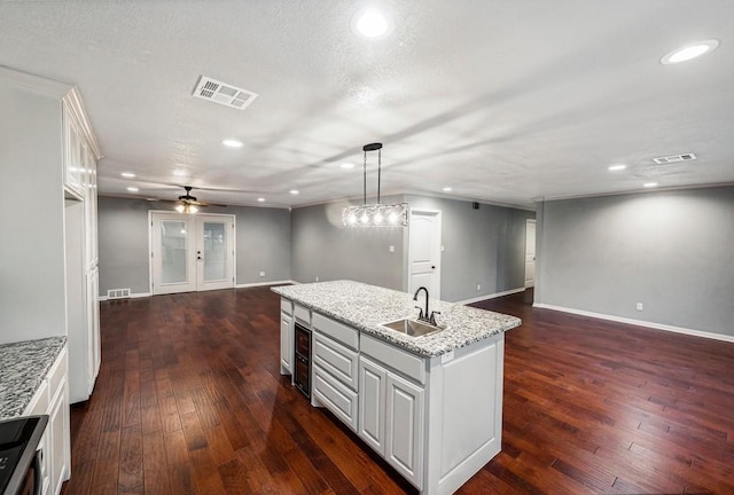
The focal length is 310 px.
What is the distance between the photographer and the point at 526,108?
199 centimetres

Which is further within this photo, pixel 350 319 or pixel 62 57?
pixel 350 319

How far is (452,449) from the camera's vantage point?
1.85 metres

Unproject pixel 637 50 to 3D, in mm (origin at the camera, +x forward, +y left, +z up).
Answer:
(1370, -1204, 877)

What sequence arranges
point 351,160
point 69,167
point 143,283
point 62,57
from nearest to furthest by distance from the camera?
point 62,57, point 69,167, point 351,160, point 143,283

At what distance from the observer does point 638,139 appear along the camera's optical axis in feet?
8.47

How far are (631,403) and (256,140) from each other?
4175mm

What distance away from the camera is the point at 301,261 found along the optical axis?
28.9ft

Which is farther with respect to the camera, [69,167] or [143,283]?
[143,283]

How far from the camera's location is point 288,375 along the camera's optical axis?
11.0 ft

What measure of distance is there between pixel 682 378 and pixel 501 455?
8.99ft

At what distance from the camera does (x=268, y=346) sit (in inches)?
164

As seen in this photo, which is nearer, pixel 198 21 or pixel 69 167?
pixel 198 21

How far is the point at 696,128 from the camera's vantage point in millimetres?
2311

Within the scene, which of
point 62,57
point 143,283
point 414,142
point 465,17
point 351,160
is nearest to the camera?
point 465,17

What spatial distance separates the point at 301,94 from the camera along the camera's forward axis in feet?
6.06

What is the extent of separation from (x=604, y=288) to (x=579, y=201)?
170cm

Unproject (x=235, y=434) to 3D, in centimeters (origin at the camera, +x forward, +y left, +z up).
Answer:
(235, 100, -143)

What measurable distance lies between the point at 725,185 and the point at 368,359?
5.98 m

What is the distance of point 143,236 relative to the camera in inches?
283

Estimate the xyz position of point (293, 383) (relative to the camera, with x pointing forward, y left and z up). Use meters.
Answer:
(3.11, 0.75, -1.38)

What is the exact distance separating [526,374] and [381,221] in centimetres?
236

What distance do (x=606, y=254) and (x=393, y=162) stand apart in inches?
188
